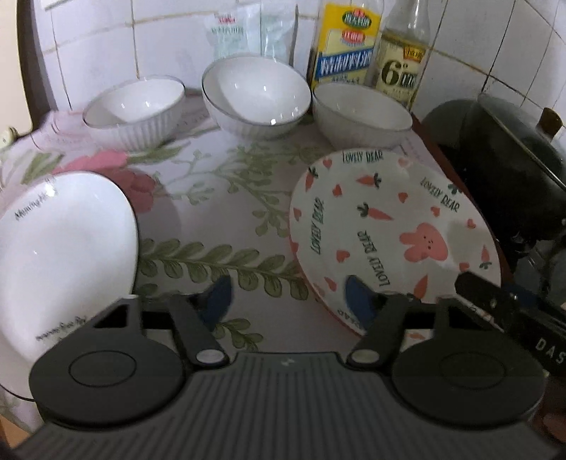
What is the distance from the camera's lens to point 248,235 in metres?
0.21

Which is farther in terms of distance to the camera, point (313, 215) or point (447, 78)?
point (447, 78)

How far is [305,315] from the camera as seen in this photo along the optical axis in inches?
6.94

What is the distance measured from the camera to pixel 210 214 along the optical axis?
0.726 feet

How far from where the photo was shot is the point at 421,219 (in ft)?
0.79

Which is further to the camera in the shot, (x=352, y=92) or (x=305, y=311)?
(x=352, y=92)

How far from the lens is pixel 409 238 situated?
0.23 metres

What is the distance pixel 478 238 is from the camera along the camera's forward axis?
21.0 cm

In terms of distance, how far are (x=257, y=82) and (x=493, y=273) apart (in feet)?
1.06

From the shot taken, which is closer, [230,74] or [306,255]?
[306,255]

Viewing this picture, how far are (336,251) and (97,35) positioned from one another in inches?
17.24

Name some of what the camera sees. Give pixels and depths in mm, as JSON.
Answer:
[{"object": "plain white plate", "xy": [67, 248], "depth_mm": 160}, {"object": "flowered cloth", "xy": [219, 198], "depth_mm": 233}, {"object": "rabbit plate", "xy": [389, 226], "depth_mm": 232}]

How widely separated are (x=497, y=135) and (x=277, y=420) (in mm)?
365

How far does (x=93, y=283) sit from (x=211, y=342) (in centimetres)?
15.0

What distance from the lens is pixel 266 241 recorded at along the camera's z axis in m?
0.21

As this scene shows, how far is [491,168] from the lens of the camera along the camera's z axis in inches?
10.33

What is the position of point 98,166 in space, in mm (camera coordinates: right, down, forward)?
(-214, -61, 243)

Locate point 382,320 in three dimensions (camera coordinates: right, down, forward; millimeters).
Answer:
(32, 33, 78)
